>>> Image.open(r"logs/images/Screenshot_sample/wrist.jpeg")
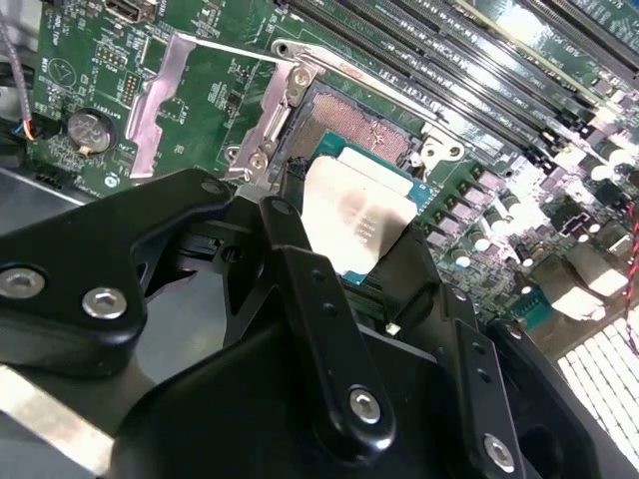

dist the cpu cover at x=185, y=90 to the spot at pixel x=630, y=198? Around 0.228 m.
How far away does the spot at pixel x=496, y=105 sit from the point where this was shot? Looks like 0.177 m.
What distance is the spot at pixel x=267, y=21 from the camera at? It's about 0.164 m away.
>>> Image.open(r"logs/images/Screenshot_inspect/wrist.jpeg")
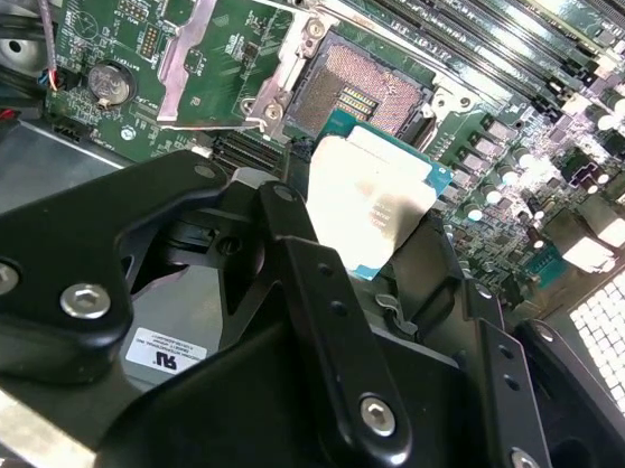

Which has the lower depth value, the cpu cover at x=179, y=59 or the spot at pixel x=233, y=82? The cpu cover at x=179, y=59, it seems.
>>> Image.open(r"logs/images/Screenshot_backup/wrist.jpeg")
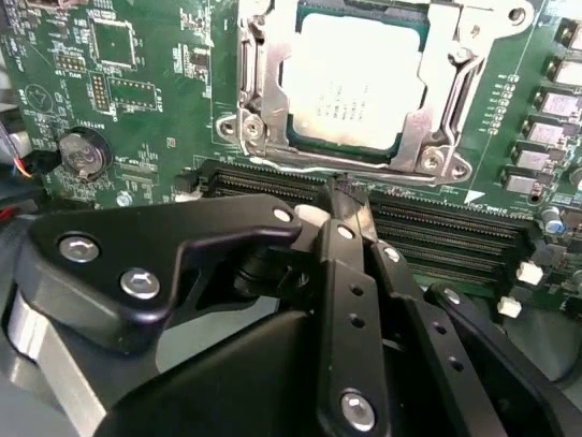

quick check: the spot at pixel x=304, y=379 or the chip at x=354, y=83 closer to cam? Closer: the spot at pixel x=304, y=379
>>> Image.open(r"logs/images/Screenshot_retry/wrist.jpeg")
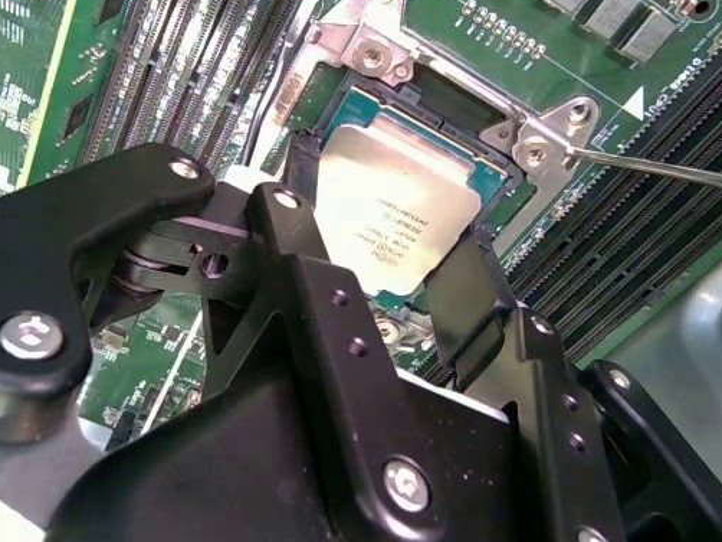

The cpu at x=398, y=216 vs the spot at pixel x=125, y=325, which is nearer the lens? Should be the cpu at x=398, y=216.
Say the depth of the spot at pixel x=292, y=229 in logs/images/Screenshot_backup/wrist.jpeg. Depth: 0.111 m.
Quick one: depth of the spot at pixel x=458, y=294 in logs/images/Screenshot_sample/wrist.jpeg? 0.121 m from the camera.
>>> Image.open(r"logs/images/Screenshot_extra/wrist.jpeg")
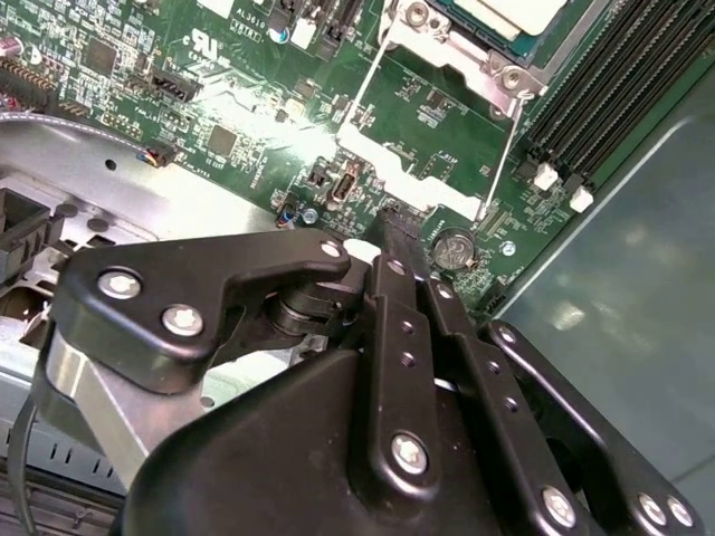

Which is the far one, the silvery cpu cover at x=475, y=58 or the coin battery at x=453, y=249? The coin battery, I'd say.
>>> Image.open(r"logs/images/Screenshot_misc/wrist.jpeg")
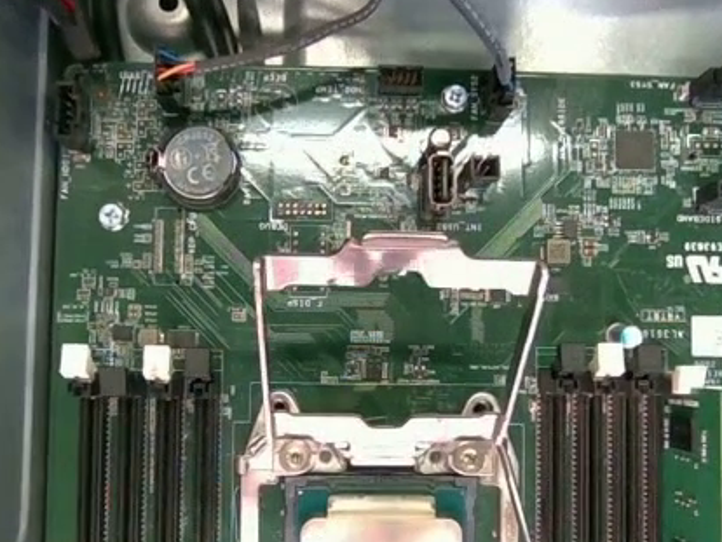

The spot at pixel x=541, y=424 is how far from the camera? Depth: 0.187 m.
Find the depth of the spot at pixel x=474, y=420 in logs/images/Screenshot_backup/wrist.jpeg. Roughly 0.069 m.
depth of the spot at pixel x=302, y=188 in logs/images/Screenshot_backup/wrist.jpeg Somewhere near 0.182 m.
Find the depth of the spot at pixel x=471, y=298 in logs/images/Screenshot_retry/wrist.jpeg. Looks like 0.134 m.
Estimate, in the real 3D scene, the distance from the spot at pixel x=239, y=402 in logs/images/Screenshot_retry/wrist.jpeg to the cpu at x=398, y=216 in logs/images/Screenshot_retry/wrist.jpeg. It comes to 0.086 m.
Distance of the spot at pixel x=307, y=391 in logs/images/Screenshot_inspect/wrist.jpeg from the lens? I'd say 0.069 m.
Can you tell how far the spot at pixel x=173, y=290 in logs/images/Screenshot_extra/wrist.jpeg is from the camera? Approximately 0.076 m.
